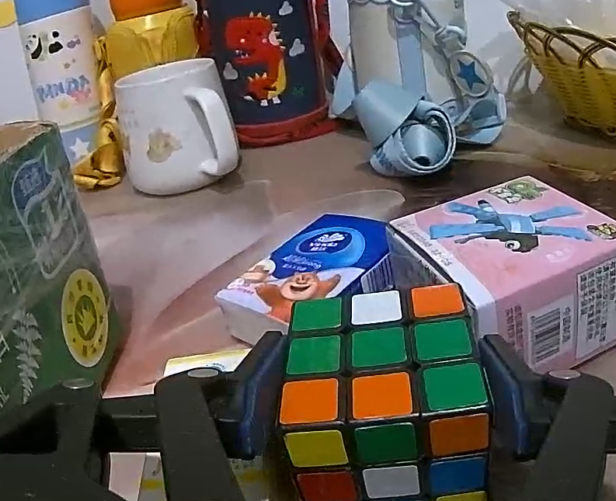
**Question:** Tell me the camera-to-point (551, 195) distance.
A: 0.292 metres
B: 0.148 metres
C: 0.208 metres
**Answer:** C

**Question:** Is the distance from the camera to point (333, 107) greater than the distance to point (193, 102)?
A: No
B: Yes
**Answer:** B

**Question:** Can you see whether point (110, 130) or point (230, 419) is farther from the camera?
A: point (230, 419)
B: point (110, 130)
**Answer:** B

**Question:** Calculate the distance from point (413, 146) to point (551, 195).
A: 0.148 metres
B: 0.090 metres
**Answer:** A

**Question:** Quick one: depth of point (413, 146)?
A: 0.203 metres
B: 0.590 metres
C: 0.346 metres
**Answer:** C

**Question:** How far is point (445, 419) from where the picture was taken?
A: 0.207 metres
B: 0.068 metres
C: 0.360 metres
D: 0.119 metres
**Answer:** D

